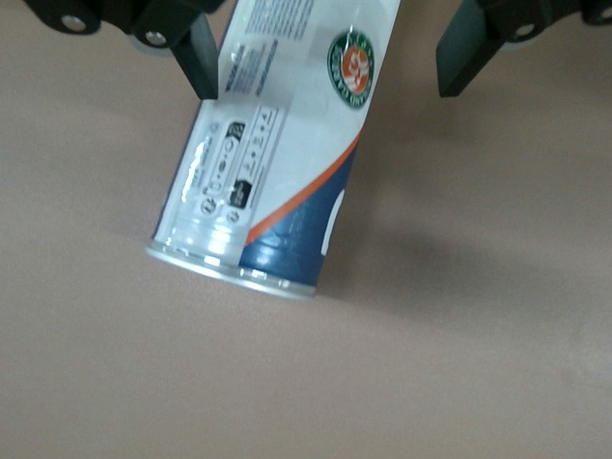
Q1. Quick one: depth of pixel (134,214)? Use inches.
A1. The camera is separated from pixel (134,214) by 8 inches.

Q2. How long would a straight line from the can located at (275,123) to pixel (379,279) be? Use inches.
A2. Taking depth into account, the can located at (275,123) and pixel (379,279) are 4 inches apart.

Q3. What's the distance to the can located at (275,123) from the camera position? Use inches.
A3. Measured from the camera, the can located at (275,123) is 5 inches away.

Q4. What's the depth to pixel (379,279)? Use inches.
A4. The depth of pixel (379,279) is 8 inches.

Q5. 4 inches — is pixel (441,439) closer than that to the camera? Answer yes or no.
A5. No.

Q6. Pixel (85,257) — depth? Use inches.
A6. Pixel (85,257) is at a depth of 8 inches.

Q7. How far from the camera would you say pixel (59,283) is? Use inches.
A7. The camera is separated from pixel (59,283) by 8 inches.

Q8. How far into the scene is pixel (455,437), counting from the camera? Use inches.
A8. The distance from the camera to pixel (455,437) comes out to 7 inches.

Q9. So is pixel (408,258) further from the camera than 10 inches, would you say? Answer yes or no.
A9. No.

